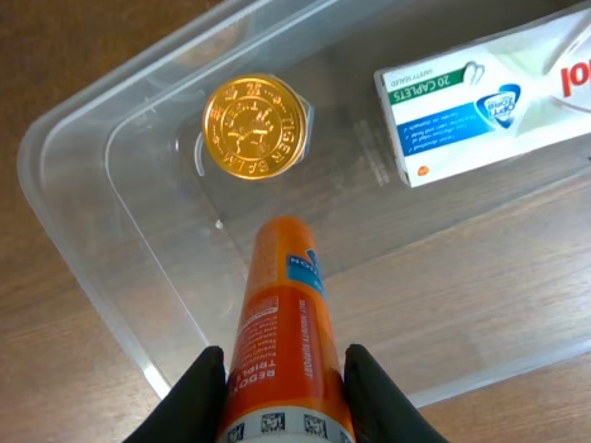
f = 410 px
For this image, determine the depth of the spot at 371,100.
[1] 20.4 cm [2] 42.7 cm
[1] 20.4 cm
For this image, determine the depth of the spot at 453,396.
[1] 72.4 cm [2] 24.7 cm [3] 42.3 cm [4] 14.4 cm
[2] 24.7 cm
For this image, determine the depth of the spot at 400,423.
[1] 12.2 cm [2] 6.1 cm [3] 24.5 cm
[2] 6.1 cm
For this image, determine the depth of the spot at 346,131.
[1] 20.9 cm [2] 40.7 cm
[1] 20.9 cm
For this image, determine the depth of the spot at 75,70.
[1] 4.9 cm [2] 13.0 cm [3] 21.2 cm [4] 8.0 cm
[3] 21.2 cm
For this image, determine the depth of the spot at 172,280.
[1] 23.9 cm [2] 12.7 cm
[1] 23.9 cm
